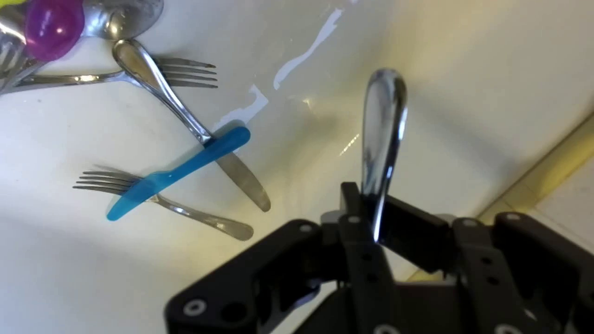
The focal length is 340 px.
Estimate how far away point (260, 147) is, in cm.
39.0
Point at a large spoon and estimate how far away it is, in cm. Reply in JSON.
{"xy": [118, 19], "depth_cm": 26.8}
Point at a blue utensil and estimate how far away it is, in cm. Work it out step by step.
Pixel: (159, 180)
Edge pixels: (109, 211), (248, 129)
Apparent span = √((248 - 109)² + (211 - 129)²) = 161 px
Physical span ≈ 16.7 cm
Depth = focal length × physical span / apparent span = 340 × 16.7 / 161 = 35.3 cm
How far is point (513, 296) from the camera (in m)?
0.079
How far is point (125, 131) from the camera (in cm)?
32.2
